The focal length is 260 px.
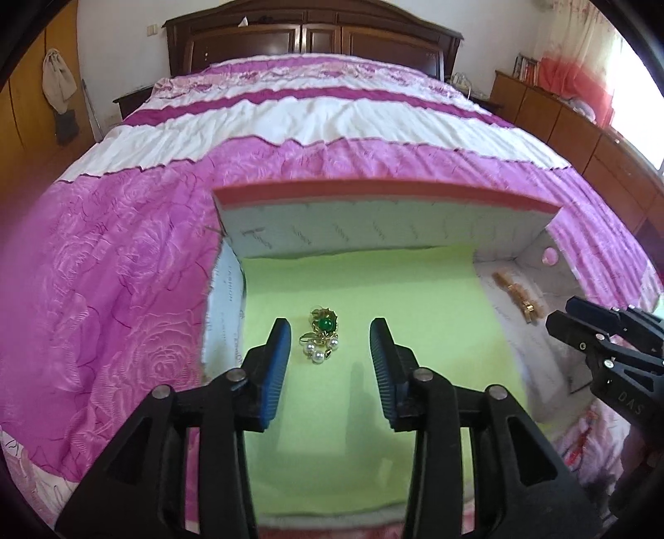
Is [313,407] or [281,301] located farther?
[281,301]

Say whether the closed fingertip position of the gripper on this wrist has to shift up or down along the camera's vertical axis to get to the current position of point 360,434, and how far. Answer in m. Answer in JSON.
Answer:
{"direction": "down", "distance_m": 0.063}

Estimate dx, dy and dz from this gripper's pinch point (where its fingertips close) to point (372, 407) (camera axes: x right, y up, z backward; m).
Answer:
(0.027, -0.051, -0.004)

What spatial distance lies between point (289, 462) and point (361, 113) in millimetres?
572

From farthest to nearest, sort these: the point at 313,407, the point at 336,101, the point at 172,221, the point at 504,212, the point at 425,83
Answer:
the point at 425,83
the point at 336,101
the point at 172,221
the point at 504,212
the point at 313,407

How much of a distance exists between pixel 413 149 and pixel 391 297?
0.946 feet

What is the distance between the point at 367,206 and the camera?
0.148 metres

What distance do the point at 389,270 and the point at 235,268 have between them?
4.44 inches

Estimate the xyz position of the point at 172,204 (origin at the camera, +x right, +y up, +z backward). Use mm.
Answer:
(-154, 60, -215)

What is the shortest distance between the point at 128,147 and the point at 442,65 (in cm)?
192.7

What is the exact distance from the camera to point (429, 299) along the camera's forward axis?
184 mm

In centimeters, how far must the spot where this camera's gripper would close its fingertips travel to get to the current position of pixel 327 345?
3.1

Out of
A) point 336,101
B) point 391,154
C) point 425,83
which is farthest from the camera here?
point 425,83

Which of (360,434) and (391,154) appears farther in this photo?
(391,154)

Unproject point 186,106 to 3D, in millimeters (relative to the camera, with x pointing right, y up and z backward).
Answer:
(-414, 462, -554)

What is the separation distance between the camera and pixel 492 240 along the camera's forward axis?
7.42 inches

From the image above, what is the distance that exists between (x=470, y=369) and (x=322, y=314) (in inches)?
4.45

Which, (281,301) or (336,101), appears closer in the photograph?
(281,301)

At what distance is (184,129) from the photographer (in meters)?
0.400

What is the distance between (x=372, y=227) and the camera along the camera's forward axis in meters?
0.165

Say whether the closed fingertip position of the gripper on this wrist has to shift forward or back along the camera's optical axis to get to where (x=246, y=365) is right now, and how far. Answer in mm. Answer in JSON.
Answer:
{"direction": "back", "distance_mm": 45}

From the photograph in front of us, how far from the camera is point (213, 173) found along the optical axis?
255 millimetres

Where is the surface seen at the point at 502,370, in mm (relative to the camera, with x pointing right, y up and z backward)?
(131, -79, -146)

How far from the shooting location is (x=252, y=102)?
50.5 cm

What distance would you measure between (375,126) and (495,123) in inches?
25.64

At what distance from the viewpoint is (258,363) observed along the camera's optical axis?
86mm

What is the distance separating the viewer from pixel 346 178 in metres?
0.131
